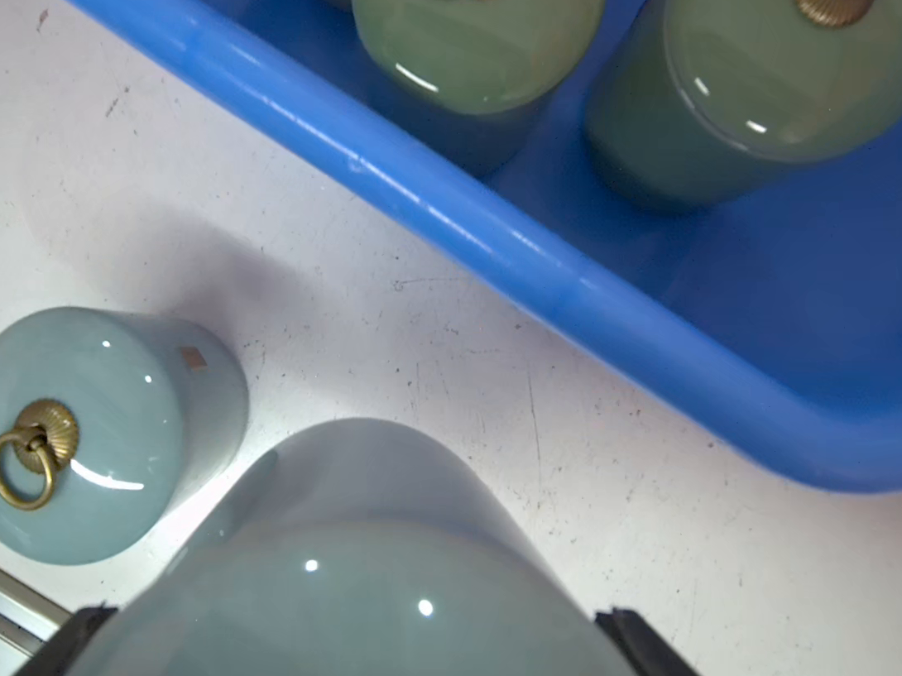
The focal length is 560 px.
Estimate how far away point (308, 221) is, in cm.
26.6
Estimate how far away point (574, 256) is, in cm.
13.4
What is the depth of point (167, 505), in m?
0.181
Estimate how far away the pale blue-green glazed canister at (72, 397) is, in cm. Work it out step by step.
True size ≈ 7.5 cm
Opposite edges: (11, 325), (165, 508)
Apparent size = √((165 - 11)² + (508 - 325)²) = 239 px
Depth = focal length × true size / apparent size = 560 × 7.5 / 239 = 17.6 cm
